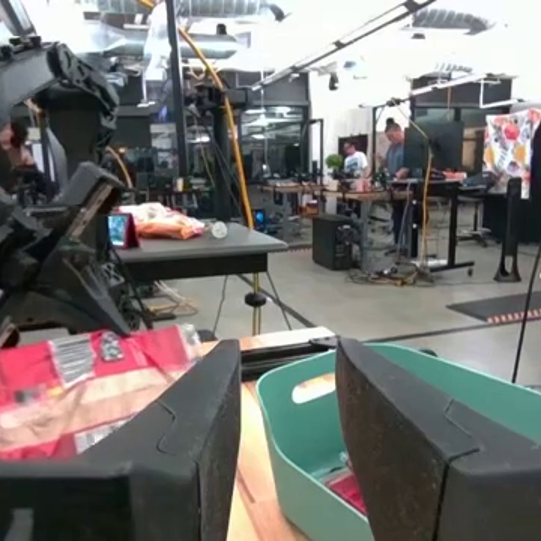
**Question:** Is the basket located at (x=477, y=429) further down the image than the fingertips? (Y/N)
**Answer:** Y

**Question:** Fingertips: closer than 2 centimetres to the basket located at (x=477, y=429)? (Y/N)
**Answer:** N

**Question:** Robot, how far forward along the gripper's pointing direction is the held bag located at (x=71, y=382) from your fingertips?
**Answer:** 0.177 metres

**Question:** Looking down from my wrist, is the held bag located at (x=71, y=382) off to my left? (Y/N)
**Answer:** Y

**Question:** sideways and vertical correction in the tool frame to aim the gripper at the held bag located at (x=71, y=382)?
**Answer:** 0.126 metres to the left; 0.123 metres down

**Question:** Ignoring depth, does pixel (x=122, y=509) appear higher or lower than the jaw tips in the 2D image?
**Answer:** lower

